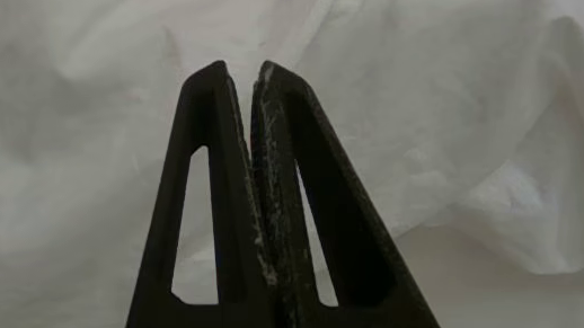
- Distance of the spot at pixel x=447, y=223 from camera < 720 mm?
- yes
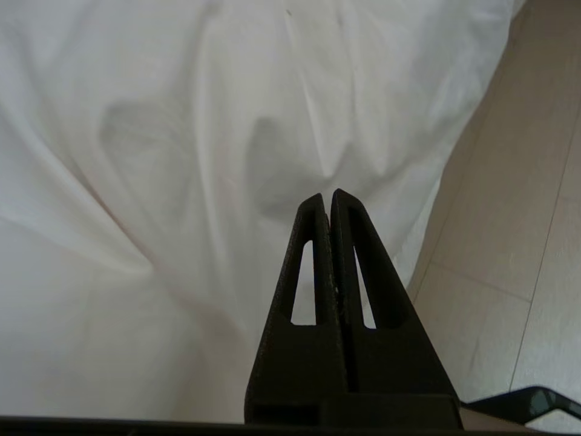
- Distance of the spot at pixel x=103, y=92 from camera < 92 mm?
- no
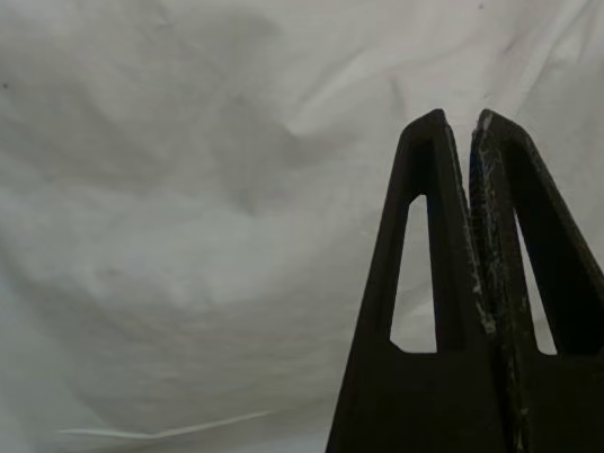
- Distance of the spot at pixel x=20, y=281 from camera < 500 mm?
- yes
